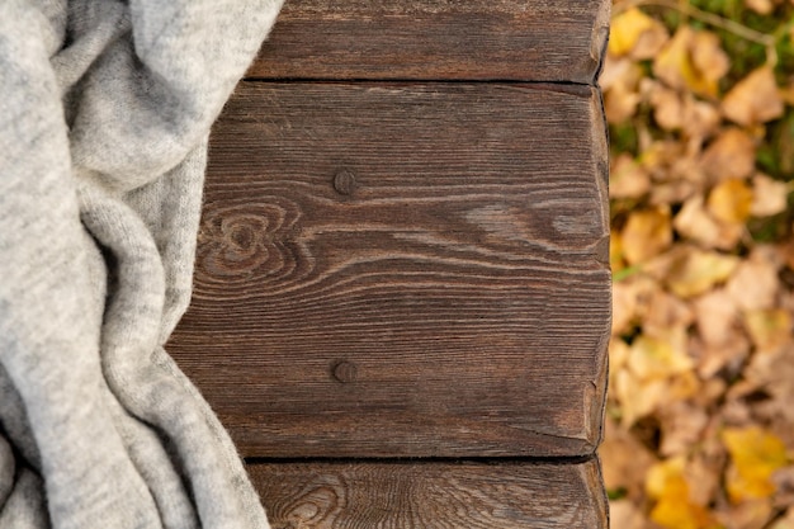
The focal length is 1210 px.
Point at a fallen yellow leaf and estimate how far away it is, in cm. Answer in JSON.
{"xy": [752, 462], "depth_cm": 66.7}
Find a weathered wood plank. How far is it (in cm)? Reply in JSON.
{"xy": [405, 269], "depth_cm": 50.7}
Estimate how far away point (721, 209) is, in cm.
67.2
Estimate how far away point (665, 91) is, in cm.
67.2
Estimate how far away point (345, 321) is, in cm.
50.7
